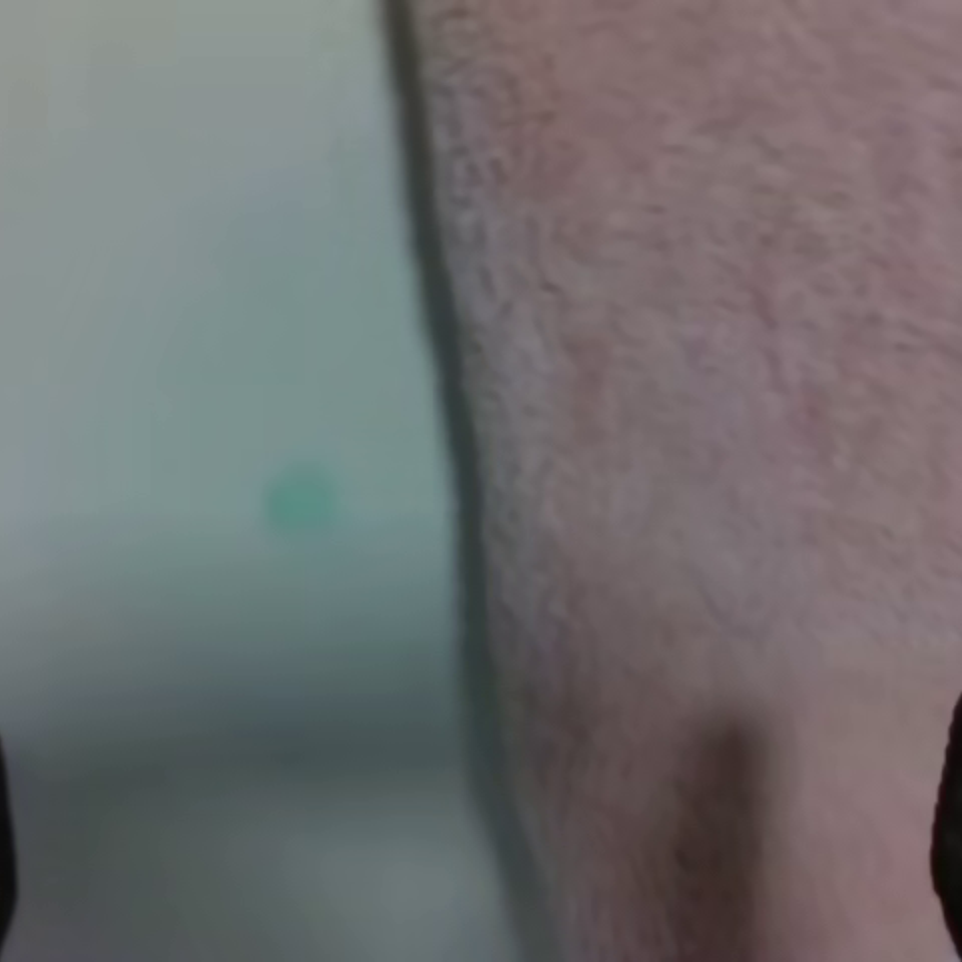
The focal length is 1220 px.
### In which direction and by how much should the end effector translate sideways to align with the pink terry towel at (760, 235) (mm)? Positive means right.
35

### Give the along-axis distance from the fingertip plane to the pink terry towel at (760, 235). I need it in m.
0.04

